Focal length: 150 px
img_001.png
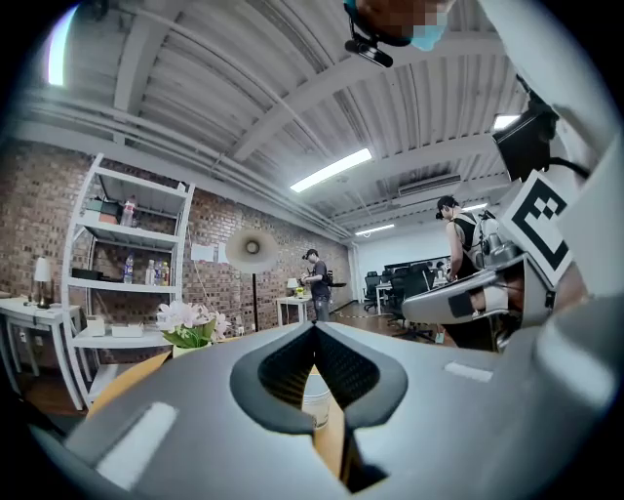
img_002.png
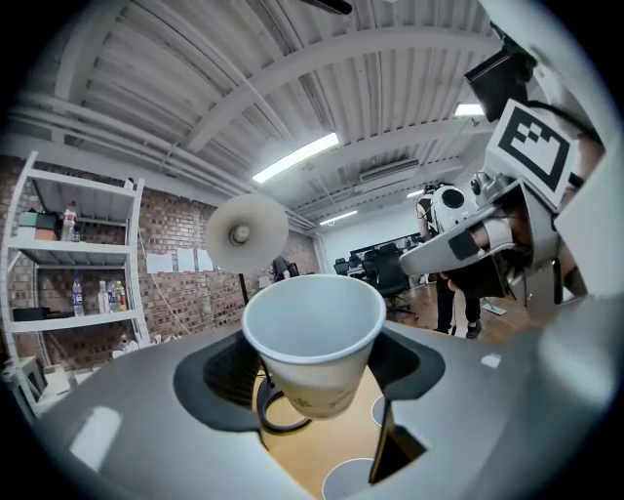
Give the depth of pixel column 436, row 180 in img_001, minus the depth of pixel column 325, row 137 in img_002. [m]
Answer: 0.85 metres
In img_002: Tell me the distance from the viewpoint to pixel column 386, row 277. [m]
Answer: 2.23 metres
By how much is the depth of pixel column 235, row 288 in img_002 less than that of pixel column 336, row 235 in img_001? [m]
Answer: 2.96 metres
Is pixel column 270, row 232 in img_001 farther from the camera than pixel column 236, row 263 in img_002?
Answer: yes
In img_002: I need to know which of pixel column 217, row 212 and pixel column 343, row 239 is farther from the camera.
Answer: pixel column 343, row 239
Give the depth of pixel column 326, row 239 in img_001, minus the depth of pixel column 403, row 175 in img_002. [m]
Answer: 1.69 metres
